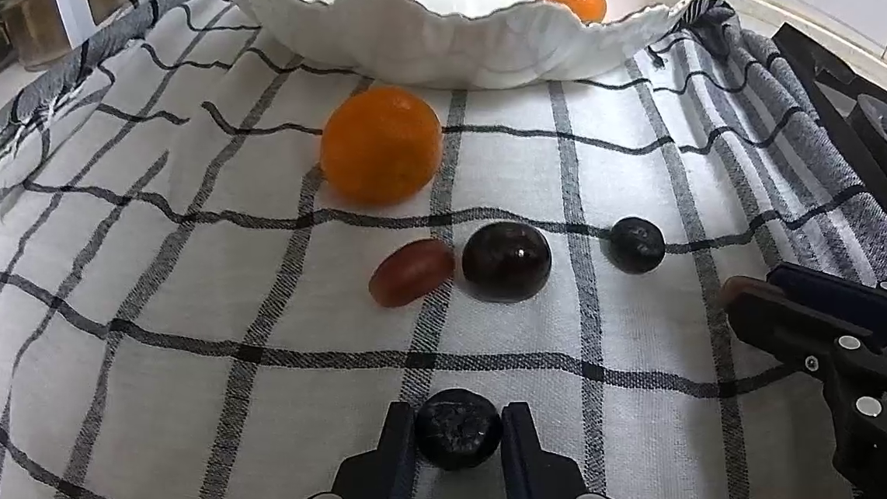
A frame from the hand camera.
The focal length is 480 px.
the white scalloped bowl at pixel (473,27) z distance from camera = 0.163 m
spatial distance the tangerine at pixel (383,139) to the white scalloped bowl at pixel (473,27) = 0.059 m
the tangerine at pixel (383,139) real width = 0.043 m
